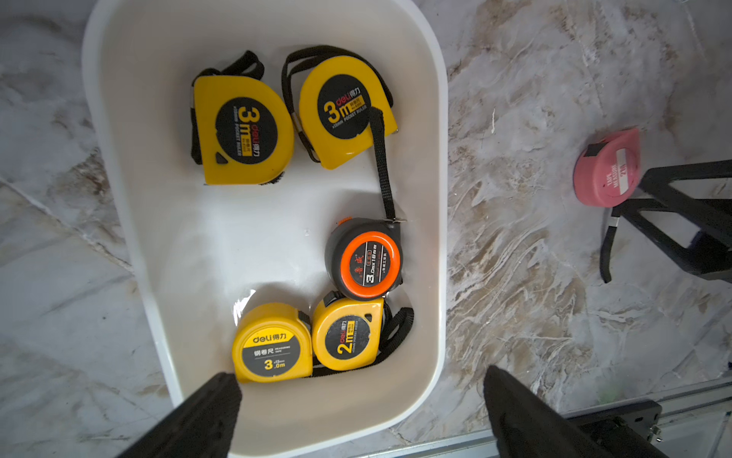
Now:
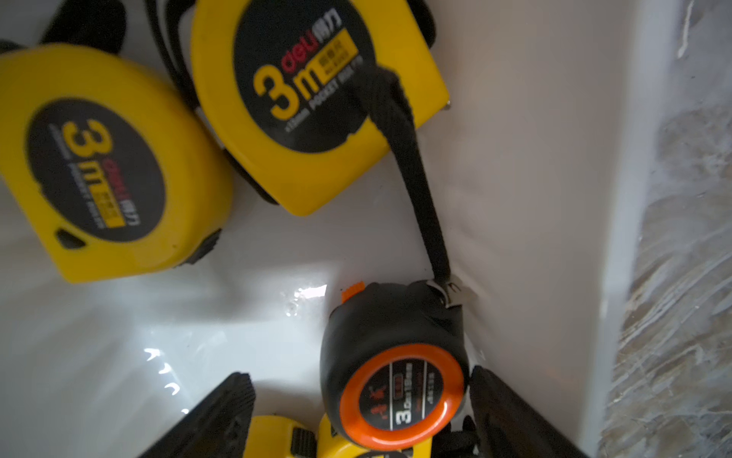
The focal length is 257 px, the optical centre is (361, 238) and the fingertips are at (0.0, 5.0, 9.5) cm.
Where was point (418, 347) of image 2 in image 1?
[380, 235]
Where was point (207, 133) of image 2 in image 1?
[294, 123]
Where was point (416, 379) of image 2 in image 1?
[377, 255]
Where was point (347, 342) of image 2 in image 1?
[345, 232]
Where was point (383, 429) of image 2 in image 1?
[360, 284]
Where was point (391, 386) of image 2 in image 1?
[365, 257]
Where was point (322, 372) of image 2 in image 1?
[329, 250]
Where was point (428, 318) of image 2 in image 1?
[384, 224]
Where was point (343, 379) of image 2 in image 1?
[343, 247]
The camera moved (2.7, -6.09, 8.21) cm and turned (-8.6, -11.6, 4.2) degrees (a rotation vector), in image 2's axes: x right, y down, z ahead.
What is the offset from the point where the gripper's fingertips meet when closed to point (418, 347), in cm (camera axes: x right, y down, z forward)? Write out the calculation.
Match in image 1: (380, 235)
Lens distortion: small
With the camera's turn undone = (380, 235) rotated by (8.6, 11.6, -4.2) degrees = (433, 192)
Shift in y = 192 - 347 = -155 px
Pixels from centre = 192 - 238 = -46 px
Depth = (focal length * move down - pixels from centre * move ahead) / shift = (257 * (-6.09) - (-46) * 8.21) / (-155) = (-1565.13 - (-377.66)) / (-155) = -1187.47 / (-155) = 7.7 cm
Right of the camera ≈ 1.7 cm
Down from the camera ≈ 3.1 cm
Offset = (right, down, depth) - fingertips = (1.7, 3.1, 7.7) - (0.0, 5.0, 9.5) = (1.7, -1.9, -1.8) cm
Would closing now pinch that exact spot? no
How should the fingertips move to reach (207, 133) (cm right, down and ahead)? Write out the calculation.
Match in image 1: (294, 123)
Lens distortion: small
With the camera's turn undone = (294, 123) rotated by (8.6, 11.6, -4.2) degrees = (334, 82)
Shift in x = 334 - 207 = 127 px
Pixels from centre = 334 - 361 = -27 px
Depth = (focal length * move right - pixels from centre * move ahead) / shift = (257 * 2.7 - (-27) * 8.21) / 127 = (693.9 - (-221.67)) / 127 = 915.57 / 127 = 7.2 cm
Right of the camera = (x - centre x) * depth / focal length = (207 - 361) * 7.2 / 257 = -4.3 cm
Down from the camera = (y - centre y) * depth / focal length = (133 - 238) * 7.2 / 257 = -2.9 cm
Offset = (right, down, depth) - fingertips = (-4.3, -2.9, 7.2) - (0.0, 5.0, 9.5) = (-4.3, -7.9, -2.3) cm
Would closing now pinch that exact spot? no
